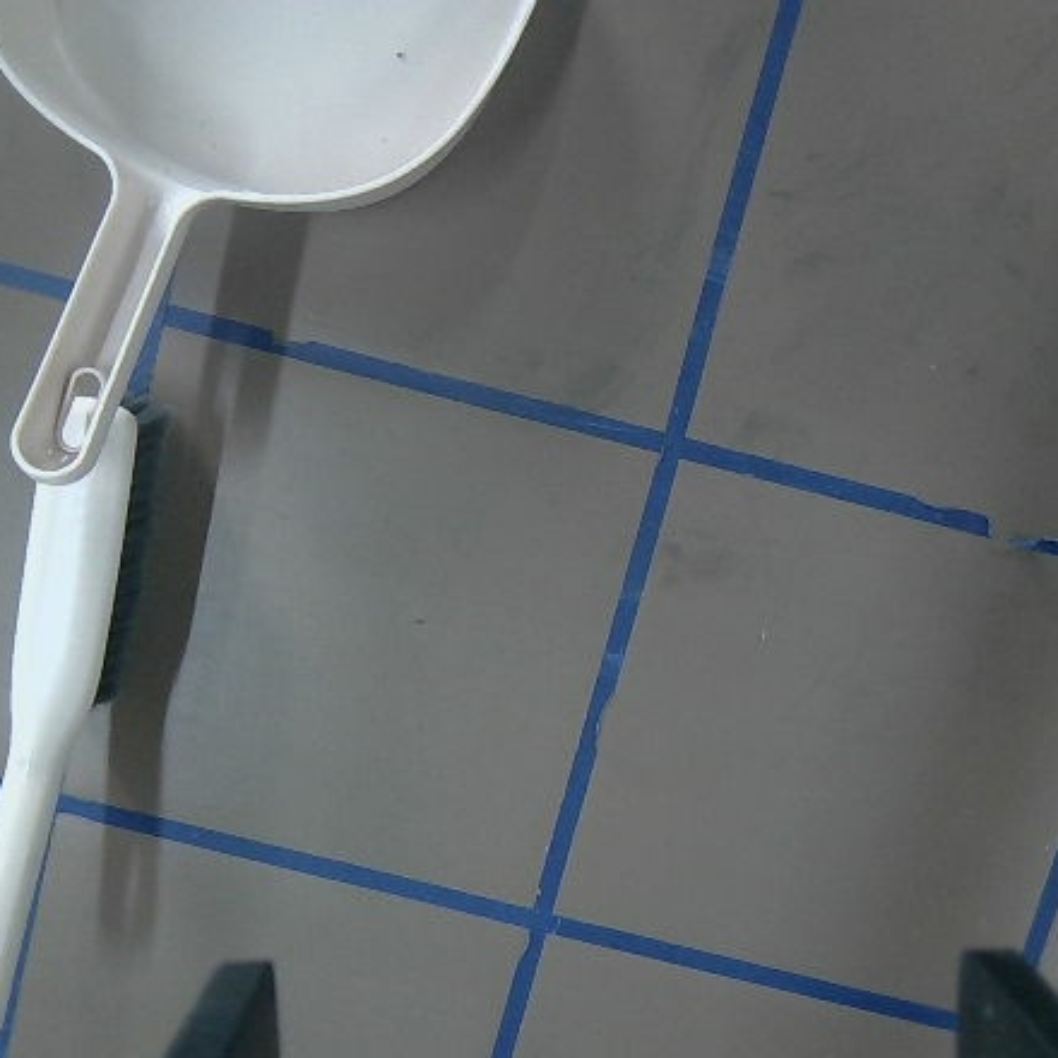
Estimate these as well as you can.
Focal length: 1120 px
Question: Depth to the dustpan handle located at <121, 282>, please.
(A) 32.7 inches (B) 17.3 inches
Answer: (B) 17.3 inches

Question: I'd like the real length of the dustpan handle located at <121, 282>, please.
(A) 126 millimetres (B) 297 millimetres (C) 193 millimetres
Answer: (A) 126 millimetres

